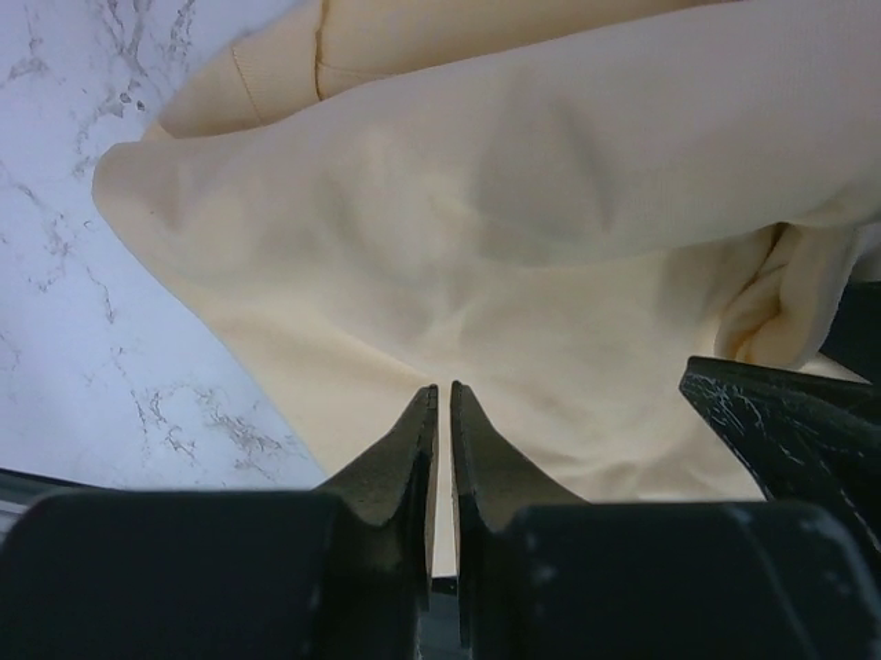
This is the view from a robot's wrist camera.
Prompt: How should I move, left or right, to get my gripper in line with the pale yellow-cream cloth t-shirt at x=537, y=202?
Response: right

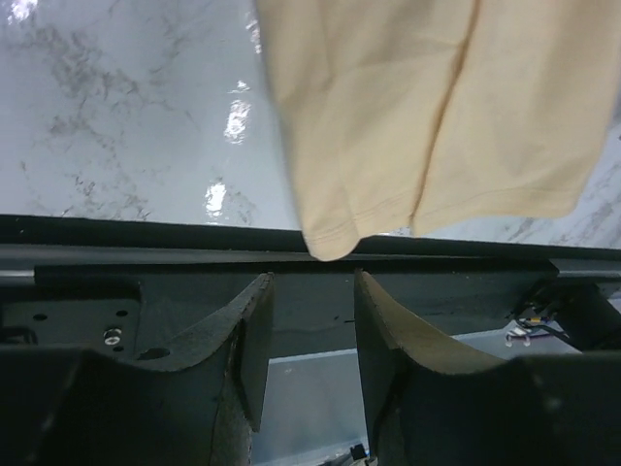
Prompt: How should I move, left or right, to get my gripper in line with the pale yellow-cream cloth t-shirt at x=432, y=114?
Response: right

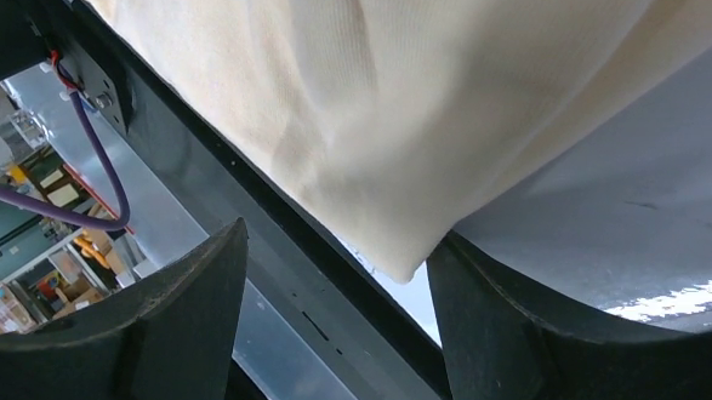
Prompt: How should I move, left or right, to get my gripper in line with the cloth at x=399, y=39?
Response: right

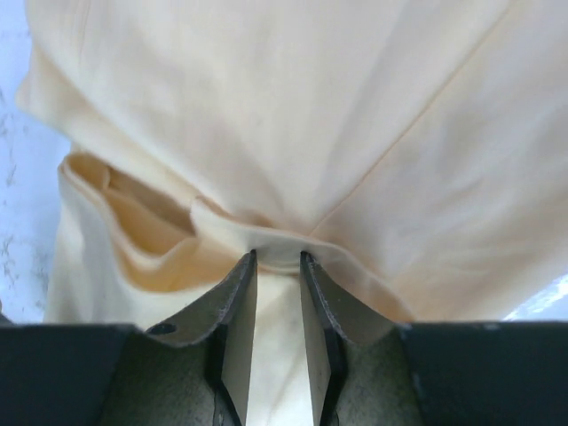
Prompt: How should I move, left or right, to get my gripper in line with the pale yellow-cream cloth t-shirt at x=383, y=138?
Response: right

